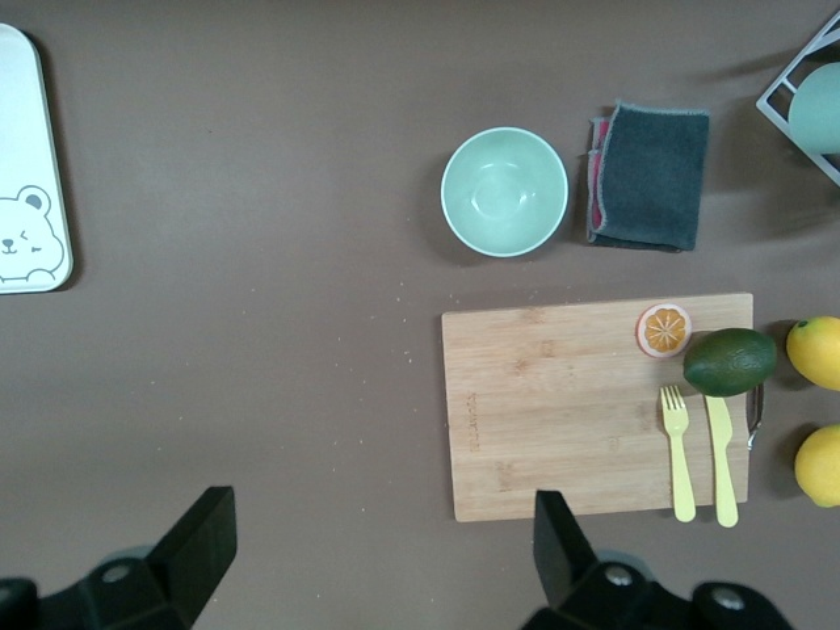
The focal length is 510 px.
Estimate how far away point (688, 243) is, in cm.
51.2
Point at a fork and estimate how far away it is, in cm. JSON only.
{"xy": [675, 414], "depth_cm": 53.6}
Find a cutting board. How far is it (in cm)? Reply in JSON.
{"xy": [553, 386], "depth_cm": 54.3}
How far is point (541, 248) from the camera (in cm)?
53.4
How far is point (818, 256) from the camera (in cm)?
53.0
